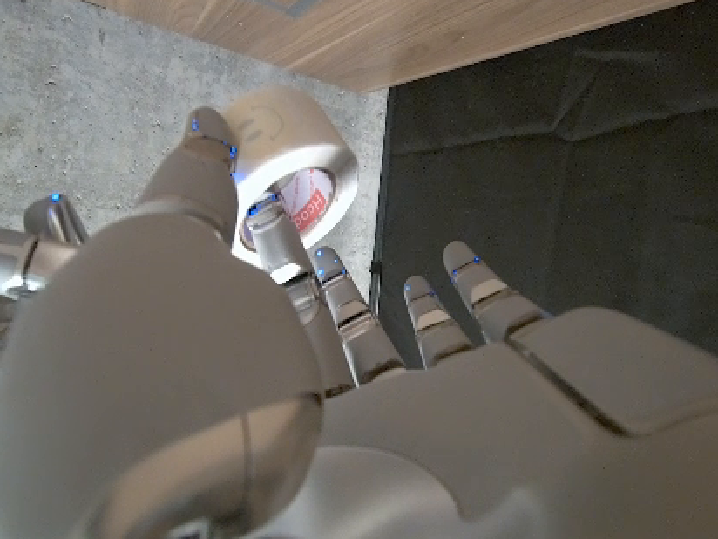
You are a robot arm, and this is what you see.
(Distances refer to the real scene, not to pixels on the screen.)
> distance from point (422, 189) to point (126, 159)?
0.506 m
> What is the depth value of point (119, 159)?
0.612 m
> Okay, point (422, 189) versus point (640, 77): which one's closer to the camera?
point (640, 77)
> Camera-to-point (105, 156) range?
0.602 m
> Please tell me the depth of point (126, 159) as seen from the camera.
0.616 m
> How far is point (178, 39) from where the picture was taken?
0.633 m
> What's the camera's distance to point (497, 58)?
0.583 m
